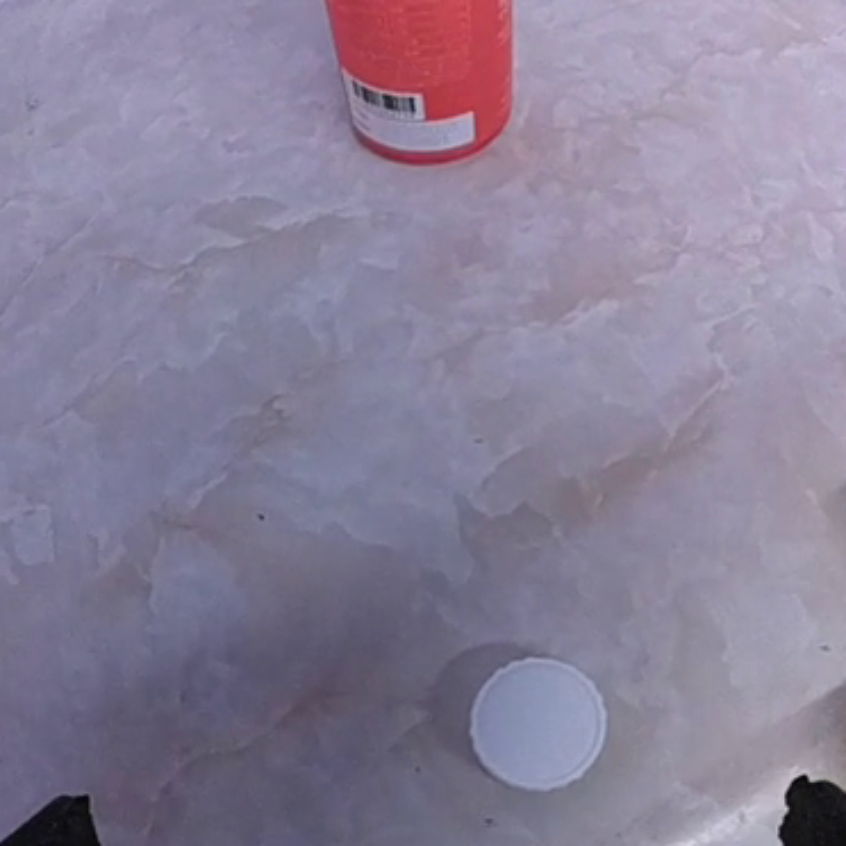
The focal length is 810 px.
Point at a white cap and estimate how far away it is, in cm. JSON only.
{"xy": [537, 717], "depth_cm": 16.4}
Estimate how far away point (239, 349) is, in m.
0.218
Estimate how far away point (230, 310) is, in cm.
22.3
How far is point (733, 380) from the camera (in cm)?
20.4
